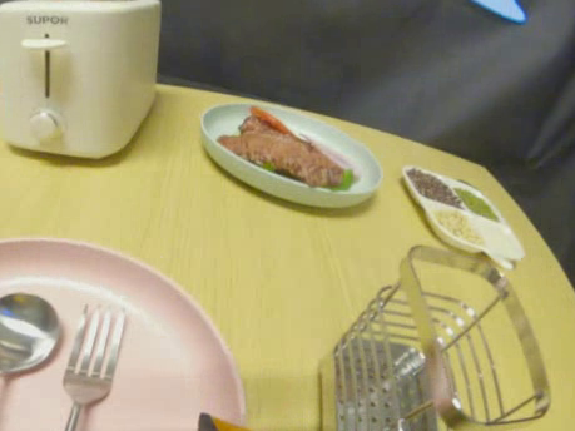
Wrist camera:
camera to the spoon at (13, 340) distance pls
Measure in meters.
0.169 m.
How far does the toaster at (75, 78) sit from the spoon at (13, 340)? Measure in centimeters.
24.7 cm.
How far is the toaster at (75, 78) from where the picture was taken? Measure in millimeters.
292 mm.
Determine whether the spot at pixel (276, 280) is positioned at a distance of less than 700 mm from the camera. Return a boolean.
True
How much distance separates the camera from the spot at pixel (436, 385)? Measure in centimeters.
13.6 cm.
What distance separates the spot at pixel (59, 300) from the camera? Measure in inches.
8.3 in.
